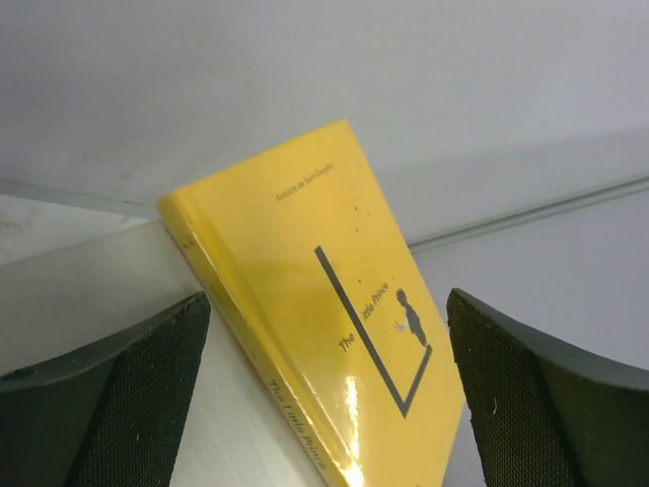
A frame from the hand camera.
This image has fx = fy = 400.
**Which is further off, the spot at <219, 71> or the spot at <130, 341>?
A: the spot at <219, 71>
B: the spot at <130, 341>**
A: the spot at <219, 71>

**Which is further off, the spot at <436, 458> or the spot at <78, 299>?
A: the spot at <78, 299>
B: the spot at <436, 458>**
B: the spot at <436, 458>

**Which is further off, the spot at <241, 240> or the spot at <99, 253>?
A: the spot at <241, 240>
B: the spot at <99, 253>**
A: the spot at <241, 240>

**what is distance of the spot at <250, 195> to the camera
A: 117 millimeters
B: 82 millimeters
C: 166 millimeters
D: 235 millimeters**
C: 166 millimeters

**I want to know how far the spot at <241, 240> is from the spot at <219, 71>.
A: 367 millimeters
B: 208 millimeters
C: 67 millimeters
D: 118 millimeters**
B: 208 millimeters

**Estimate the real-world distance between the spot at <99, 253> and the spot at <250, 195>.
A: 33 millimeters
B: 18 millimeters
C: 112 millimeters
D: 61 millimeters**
D: 61 millimeters

